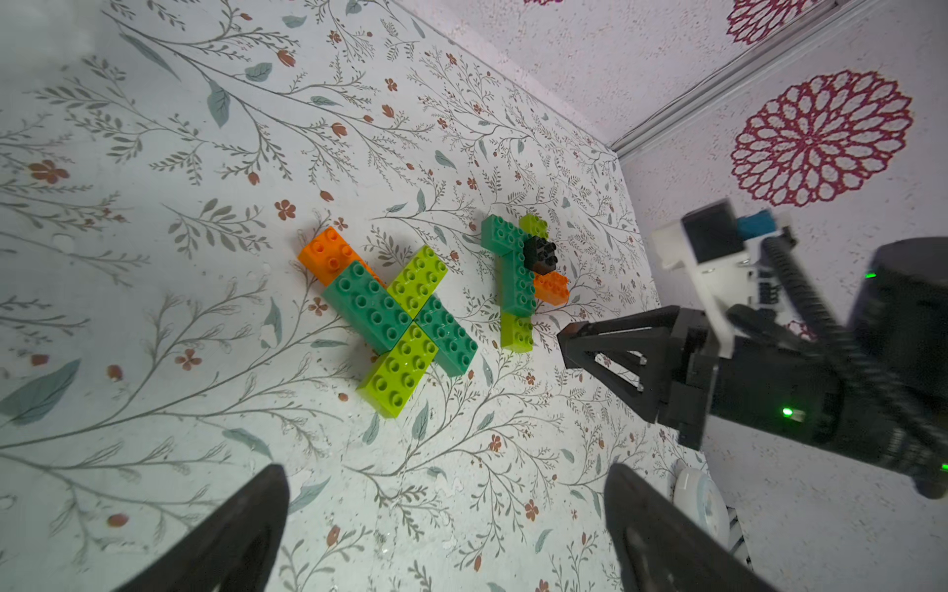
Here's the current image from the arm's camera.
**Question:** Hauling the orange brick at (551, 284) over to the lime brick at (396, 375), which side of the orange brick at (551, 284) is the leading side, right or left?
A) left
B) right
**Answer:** A) left

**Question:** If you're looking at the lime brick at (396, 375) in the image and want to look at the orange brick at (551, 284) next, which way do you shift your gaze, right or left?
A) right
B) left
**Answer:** A) right

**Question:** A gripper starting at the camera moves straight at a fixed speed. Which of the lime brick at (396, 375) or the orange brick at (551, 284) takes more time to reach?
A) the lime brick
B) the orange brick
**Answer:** B) the orange brick

